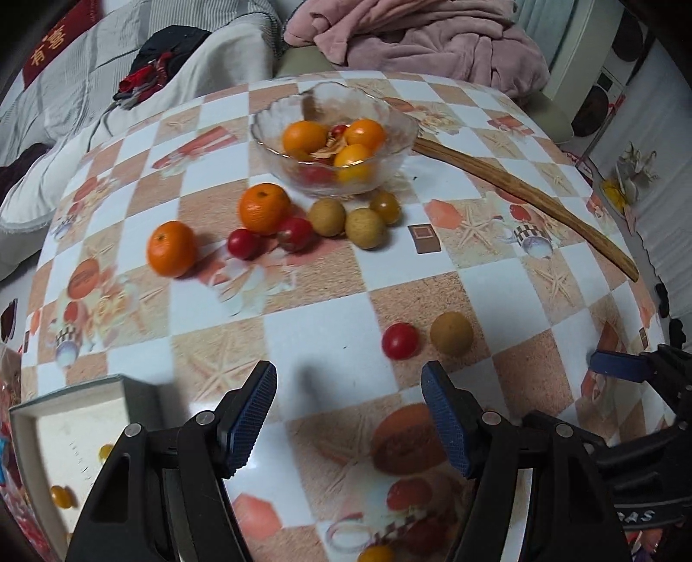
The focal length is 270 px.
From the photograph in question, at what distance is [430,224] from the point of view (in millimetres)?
190

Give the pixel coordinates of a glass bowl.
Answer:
[389, 112]

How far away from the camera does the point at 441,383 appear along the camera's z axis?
95mm

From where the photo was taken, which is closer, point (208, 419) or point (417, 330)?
point (208, 419)

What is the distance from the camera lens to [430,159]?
225mm

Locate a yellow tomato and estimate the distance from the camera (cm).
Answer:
(384, 208), 17.1 cm

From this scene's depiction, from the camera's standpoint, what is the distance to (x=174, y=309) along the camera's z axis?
0.151 m

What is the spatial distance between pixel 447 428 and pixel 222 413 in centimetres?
7.7

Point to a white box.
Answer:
[64,436]

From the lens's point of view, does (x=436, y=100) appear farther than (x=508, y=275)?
Yes

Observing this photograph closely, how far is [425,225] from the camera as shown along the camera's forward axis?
18.9 centimetres

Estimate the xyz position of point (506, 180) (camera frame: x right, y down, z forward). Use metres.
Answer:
(0.155, -0.113, 0.212)

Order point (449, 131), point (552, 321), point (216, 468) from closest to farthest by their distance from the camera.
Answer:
point (216, 468) < point (552, 321) < point (449, 131)

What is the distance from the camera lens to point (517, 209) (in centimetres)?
20.8

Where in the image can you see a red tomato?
(400,340)

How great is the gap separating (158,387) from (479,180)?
1.027 ft

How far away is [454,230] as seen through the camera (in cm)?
18.9

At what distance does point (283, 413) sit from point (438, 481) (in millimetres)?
97

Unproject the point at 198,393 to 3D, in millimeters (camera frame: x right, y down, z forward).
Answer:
(-88, 58, 131)

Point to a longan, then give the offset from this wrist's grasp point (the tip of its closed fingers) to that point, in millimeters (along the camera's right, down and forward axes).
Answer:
(451, 334), offset (56, -13, 6)

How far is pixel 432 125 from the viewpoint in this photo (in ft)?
0.836

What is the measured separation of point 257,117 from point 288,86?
0.173 meters
